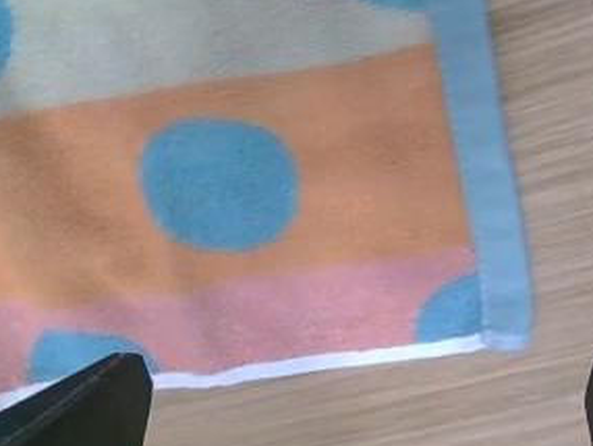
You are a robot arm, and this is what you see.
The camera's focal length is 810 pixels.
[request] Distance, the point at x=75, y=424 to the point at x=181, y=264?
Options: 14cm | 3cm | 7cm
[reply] 14cm
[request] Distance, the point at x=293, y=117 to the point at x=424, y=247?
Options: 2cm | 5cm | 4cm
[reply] 5cm
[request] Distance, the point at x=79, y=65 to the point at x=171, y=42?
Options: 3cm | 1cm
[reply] 3cm
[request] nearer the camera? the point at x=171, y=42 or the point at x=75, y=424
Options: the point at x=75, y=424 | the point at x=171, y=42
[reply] the point at x=75, y=424
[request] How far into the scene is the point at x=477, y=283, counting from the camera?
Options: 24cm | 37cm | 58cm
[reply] 24cm
